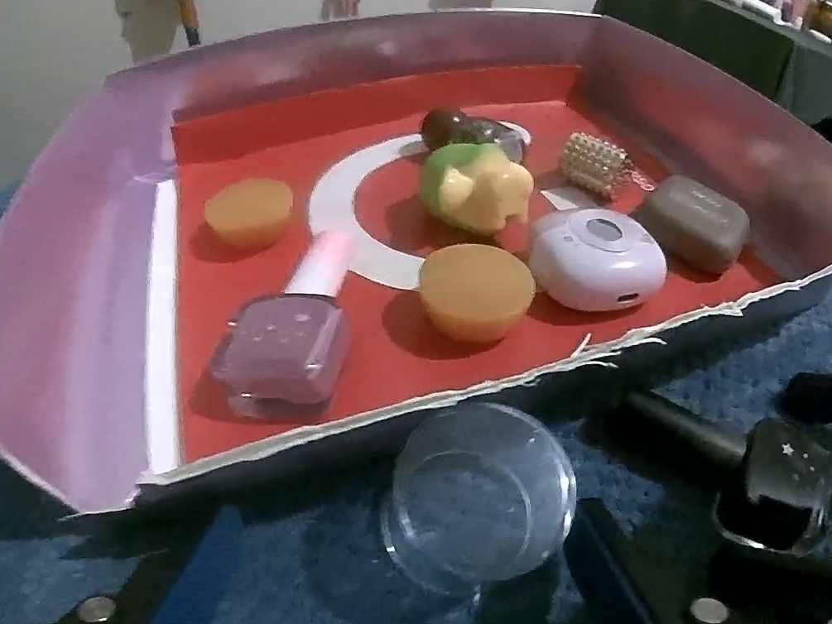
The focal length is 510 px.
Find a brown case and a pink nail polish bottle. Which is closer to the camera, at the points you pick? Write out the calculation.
Brown case: at (693, 223), depth: about 18.4 cm
Pink nail polish bottle: at (284, 354), depth: about 13.8 cm
Comparison: 13.8 < 18.4
Closer: pink nail polish bottle
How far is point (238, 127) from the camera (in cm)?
24.5
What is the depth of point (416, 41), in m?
0.249
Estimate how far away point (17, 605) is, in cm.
10.9
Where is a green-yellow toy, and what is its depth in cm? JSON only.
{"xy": [474, 184], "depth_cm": 18.5}
